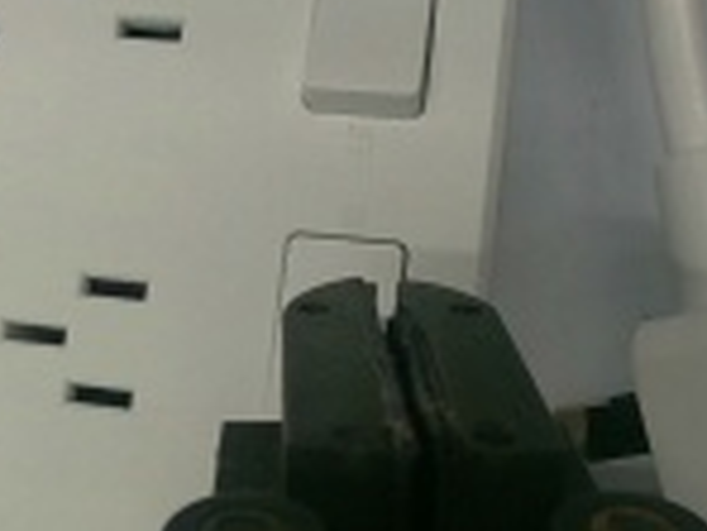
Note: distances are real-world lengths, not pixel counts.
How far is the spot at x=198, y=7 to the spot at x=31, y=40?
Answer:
Roughly 2.1 centimetres.
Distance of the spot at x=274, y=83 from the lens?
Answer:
Roughly 12.1 centimetres.
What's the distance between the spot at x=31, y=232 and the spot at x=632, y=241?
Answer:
Roughly 7.7 centimetres.
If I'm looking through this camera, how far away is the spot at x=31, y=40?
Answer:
Roughly 12.5 centimetres.
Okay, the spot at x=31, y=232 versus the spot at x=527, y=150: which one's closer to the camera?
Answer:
The spot at x=31, y=232.
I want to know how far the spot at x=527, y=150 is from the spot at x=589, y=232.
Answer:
Roughly 1.4 centimetres.
